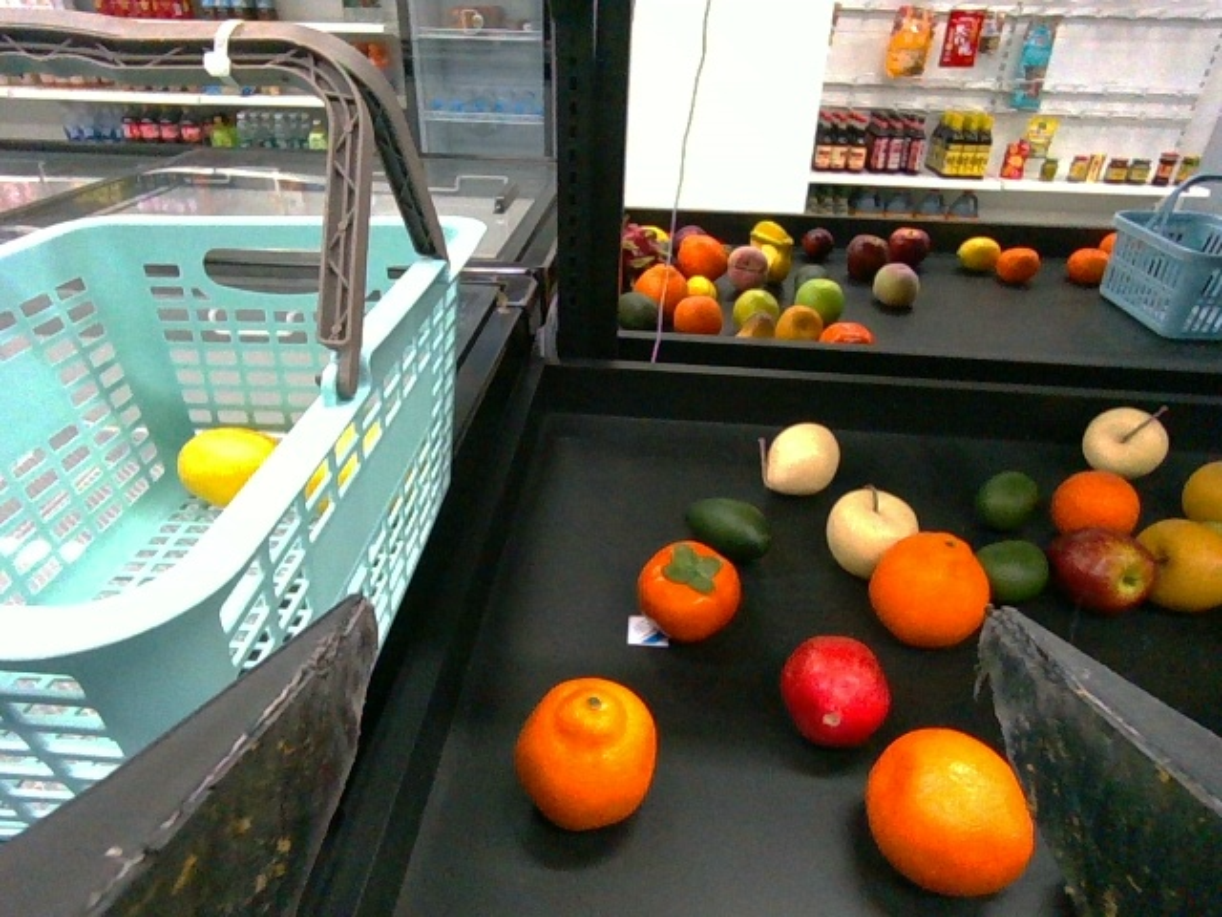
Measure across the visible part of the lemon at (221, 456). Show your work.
Physical span ≈ 5.7 cm
Endpoints: (192, 491), (247, 428)
Span in the image = √((247 − 192)² + (491 − 428)²) = 84 px
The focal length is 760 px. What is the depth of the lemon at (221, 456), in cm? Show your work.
Depth = focal length × physical span ÷ span in the image = 760 × 5.7 ÷ 84 = 51.6 cm
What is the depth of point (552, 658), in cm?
63.6
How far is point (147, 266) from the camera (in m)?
0.510
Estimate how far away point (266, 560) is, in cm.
25.3
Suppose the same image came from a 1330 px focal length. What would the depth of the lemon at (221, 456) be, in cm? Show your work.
Depth = focal length × physical span ÷ span in the image = 1330 × 5.7 ÷ 84 = 90.2 cm
